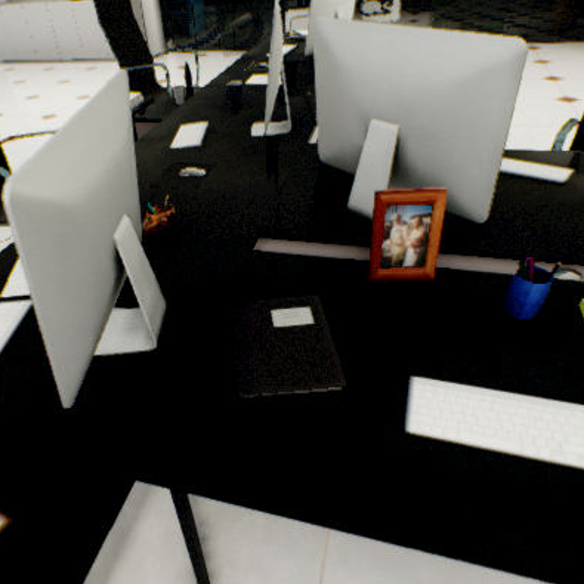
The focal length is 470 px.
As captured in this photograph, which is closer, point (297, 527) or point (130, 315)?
point (130, 315)

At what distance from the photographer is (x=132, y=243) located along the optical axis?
3.30 feet

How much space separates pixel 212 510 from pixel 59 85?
6795 mm

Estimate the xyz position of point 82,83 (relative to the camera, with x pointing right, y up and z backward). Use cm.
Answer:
(-291, 283, -649)

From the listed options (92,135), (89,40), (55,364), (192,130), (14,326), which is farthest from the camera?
(89,40)

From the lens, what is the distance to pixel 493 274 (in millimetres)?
1336

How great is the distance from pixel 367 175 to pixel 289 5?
1167 cm

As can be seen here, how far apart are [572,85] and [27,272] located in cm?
610

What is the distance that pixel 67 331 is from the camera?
0.77 metres

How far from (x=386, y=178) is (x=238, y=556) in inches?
48.5

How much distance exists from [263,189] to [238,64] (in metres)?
2.08

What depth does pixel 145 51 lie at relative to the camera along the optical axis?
4108 millimetres

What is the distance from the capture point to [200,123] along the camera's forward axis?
7.83 feet

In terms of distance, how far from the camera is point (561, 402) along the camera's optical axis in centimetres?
95

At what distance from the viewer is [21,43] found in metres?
7.57

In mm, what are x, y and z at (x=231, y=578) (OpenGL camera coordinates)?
(-185, -872, -1339)

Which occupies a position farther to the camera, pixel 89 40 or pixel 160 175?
pixel 89 40

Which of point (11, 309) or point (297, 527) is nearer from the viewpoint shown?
point (11, 309)

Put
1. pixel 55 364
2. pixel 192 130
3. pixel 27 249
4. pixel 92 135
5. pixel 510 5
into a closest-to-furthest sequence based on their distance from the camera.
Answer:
1. pixel 27 249
2. pixel 55 364
3. pixel 92 135
4. pixel 192 130
5. pixel 510 5

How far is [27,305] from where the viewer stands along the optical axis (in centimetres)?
118

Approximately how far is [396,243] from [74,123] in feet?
2.66

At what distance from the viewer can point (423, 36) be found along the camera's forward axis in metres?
1.27

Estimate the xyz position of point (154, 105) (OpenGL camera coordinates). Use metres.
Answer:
(-0.90, 1.18, -3.08)
